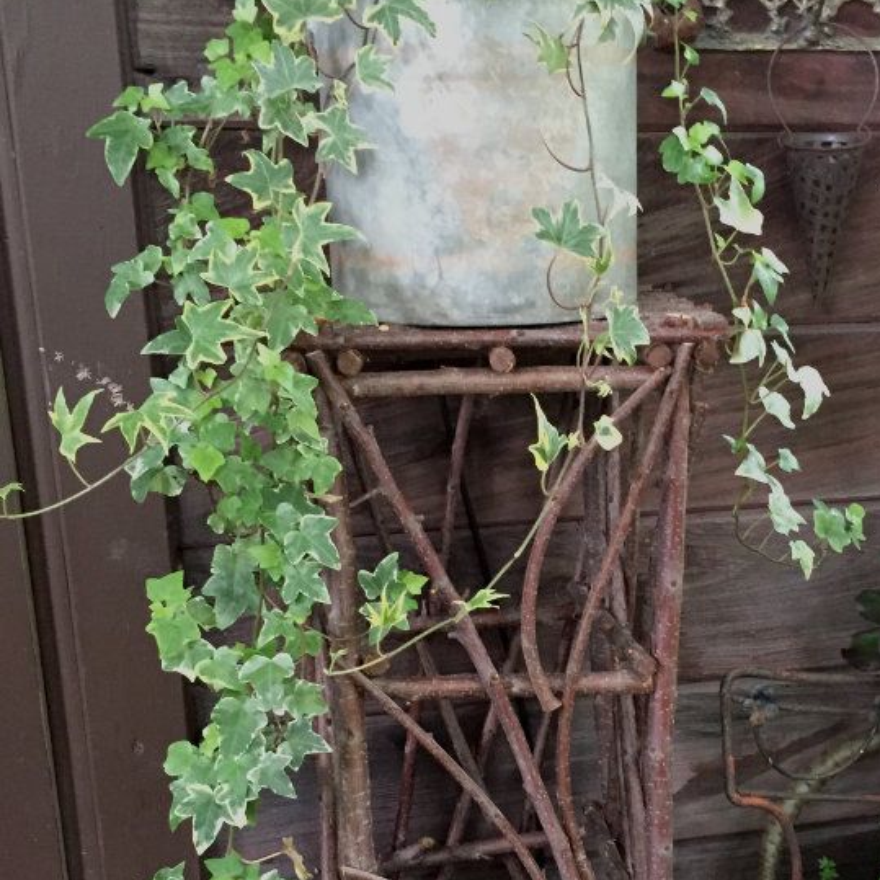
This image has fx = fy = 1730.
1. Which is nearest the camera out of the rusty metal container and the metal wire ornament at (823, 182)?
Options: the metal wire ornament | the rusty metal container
the rusty metal container
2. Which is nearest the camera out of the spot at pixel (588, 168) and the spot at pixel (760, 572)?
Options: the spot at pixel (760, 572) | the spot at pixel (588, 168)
the spot at pixel (588, 168)
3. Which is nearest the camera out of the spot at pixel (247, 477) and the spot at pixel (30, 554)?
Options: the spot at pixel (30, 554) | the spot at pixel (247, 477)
the spot at pixel (247, 477)
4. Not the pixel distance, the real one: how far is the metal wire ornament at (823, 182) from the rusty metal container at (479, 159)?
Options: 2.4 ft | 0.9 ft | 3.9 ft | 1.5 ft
1.5 ft
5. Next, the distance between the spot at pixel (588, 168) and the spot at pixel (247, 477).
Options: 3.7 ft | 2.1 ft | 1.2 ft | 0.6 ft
1.2 ft
